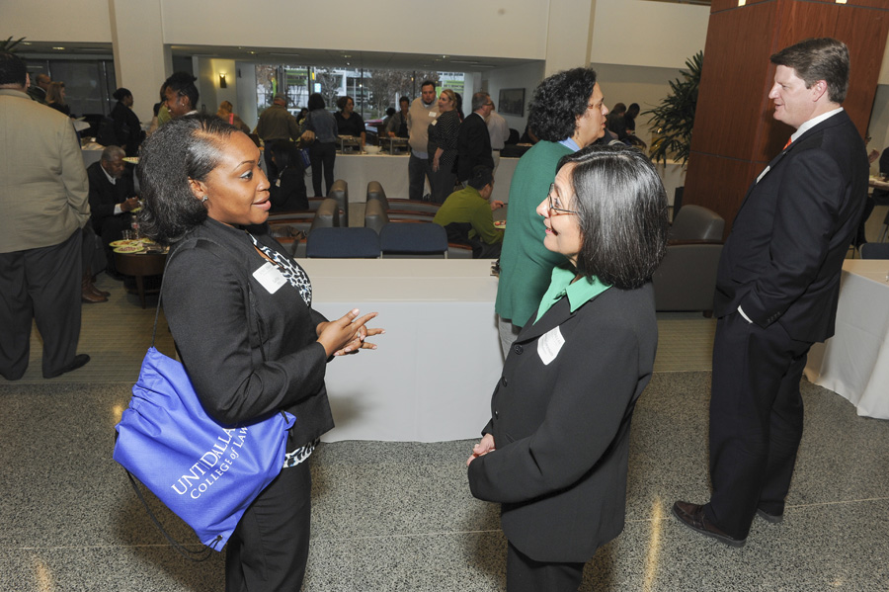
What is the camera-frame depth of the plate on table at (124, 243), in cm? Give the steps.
Opposite edges: (109, 244), (141, 242)
Physical size across the line of sight ≈ 26.8 cm
Apparent size = √((141 − 109)² + (244 − 242)²) = 32 px
Focal length ≈ 630 px
Distance = focal length × physical size ÷ apparent size = 630 × 26.8 ÷ 32 = 527.6 cm
